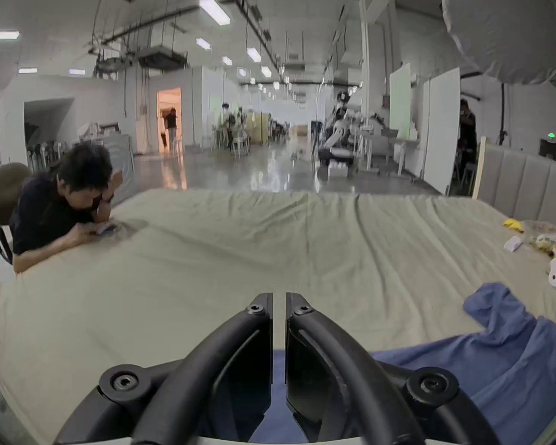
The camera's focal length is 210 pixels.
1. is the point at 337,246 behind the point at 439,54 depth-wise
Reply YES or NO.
NO
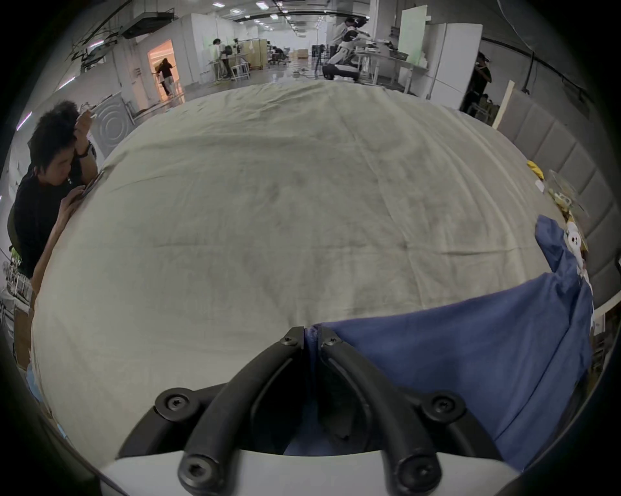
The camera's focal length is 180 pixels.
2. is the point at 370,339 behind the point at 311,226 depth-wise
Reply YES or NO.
NO
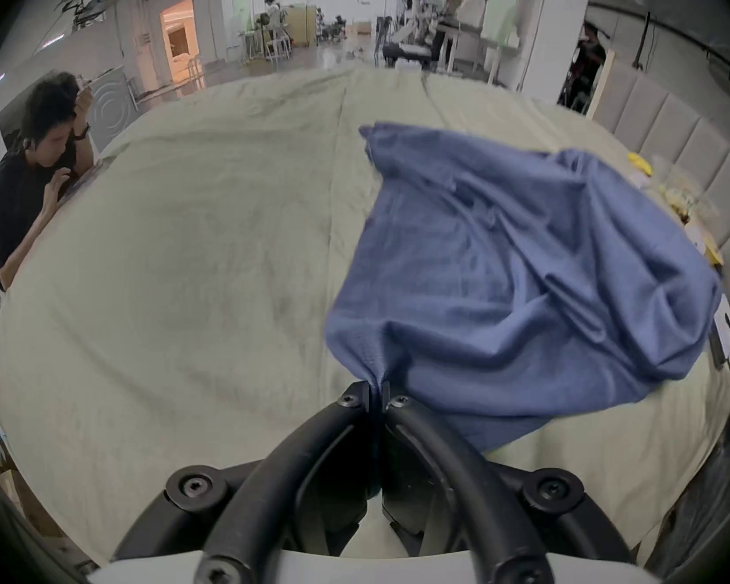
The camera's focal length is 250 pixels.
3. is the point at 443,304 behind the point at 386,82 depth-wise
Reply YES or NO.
NO
